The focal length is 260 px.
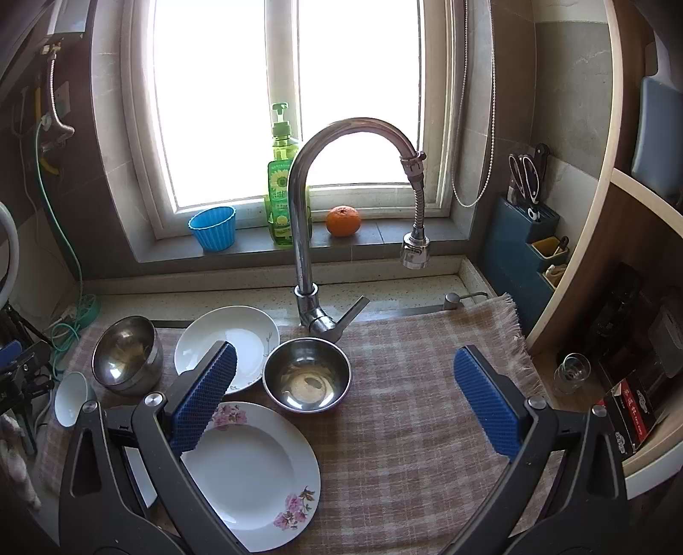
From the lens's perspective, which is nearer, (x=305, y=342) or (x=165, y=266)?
(x=305, y=342)

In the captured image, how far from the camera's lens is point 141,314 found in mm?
486

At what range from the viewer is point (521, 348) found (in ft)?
1.099

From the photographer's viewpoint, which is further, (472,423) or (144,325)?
(144,325)

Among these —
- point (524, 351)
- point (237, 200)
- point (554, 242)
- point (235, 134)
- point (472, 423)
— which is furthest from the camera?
point (237, 200)

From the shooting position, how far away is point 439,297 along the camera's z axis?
52.7 centimetres

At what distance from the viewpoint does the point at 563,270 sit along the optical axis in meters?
0.339

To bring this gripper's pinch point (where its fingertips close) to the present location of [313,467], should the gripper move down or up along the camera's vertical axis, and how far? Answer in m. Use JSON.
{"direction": "down", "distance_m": 0.182}

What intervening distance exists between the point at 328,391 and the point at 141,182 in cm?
64.6

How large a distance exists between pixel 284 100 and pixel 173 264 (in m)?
0.441

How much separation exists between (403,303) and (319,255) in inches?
7.76

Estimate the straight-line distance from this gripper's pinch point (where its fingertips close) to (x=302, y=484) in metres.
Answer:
0.222

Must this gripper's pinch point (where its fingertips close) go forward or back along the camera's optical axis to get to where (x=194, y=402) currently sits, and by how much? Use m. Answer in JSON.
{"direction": "back", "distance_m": 0.060}

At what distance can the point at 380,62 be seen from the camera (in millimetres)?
455

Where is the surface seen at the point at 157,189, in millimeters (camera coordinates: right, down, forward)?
(-472, -205, 523)

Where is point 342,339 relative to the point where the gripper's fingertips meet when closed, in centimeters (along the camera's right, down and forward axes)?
(-0.2, 7.5, 28.7)

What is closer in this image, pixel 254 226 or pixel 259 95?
pixel 259 95

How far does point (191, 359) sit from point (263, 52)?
0.617m

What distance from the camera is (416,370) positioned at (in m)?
0.362

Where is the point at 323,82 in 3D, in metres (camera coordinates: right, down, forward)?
(-0.045, -0.419, 0.477)

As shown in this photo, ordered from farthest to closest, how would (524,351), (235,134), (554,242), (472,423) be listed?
1. (235,134)
2. (554,242)
3. (524,351)
4. (472,423)

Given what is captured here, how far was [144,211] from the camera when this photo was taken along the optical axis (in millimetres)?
528

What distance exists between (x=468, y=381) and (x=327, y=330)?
29.2 cm

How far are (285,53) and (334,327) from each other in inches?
20.94

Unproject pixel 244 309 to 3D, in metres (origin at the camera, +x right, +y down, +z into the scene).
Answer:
(-0.173, 0.069, 0.434)

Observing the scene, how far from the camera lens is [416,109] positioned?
1.753 ft

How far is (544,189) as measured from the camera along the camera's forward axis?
0.395 m
